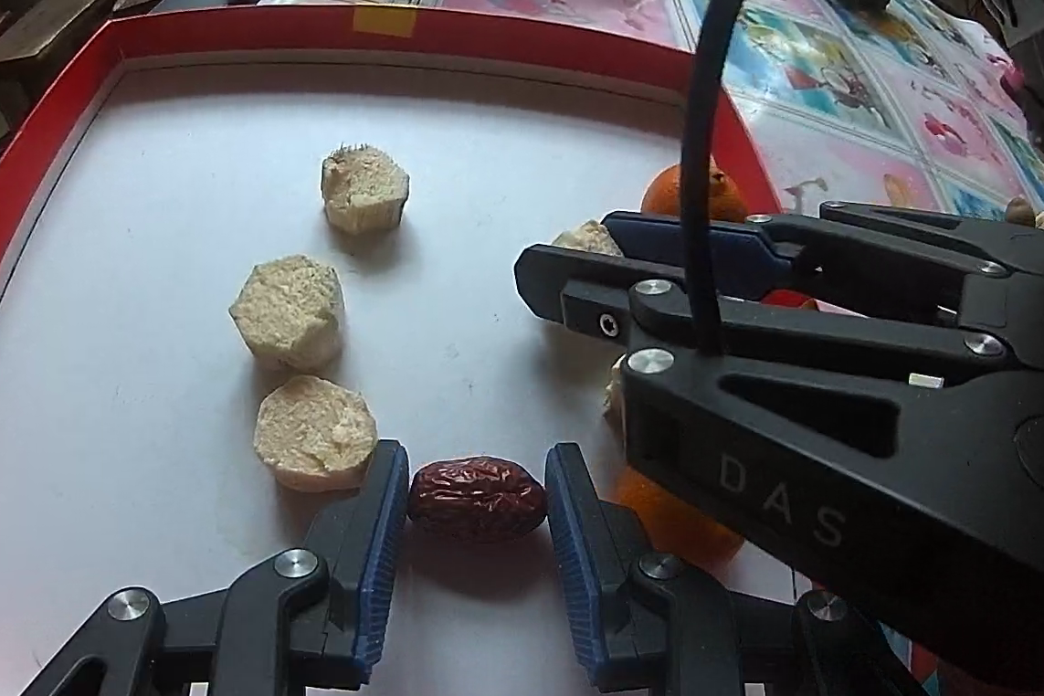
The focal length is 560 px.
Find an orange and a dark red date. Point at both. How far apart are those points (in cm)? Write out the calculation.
Orange: at (676, 529), depth ≈ 10.9 cm
Dark red date: at (479, 500), depth ≈ 11.5 cm
Offset in the image plane ≈ 4.3 cm
Depth offset = 11.5 − 10.9 = 0.6 cm
Straight-line distance = √(offset in the image plane² + depth offset²) = √(4.3² + 0.6²) = 4.3 cm
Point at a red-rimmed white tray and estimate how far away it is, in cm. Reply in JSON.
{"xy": [62, 450], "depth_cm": 12.4}
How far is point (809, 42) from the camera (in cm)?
29.8
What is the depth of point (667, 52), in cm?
20.5
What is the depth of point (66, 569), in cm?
10.9
